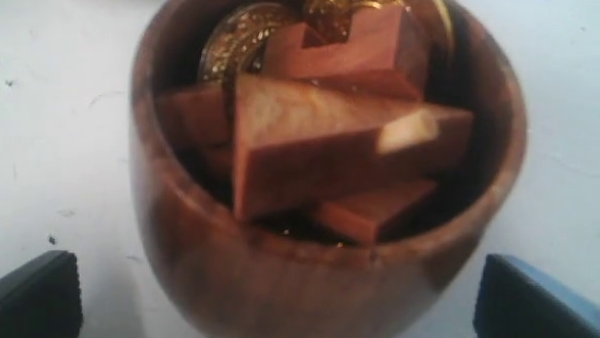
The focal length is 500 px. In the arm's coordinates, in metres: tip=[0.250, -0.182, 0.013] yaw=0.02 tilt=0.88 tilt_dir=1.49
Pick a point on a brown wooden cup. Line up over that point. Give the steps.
Brown wooden cup: at (325, 231)
Spot straight below the gripper: (279, 279)
Gap right in the picture ≈ 0.001 m
Gap up in the picture ≈ -0.005 m (as if seen from straight overhead; perspective puts the point's pixel above the landing spot)
Picture right, in the arm's axes = (cos(yaw), sin(yaw)) = (cos(0.02), sin(0.02)) = (1.000, 0.020)
Picture up, in the arm's axes = (-sin(yaw), cos(yaw)) = (-0.020, 1.000)
Move = gap right × picture right + gap up × picture up = 0.001 × (1.000, 0.020) + (-0.005) × (-0.020, 1.000) = (0.001, -0.005) m
New position = tip + move = (0.250, -0.182) + (0.001, -0.005) = (0.251, -0.187) m
Distance to move = √(0.001² + (-0.005)²) = 0.005 m
Lined up already (within 0.02 m)? 0.005 < 0.02, so yes
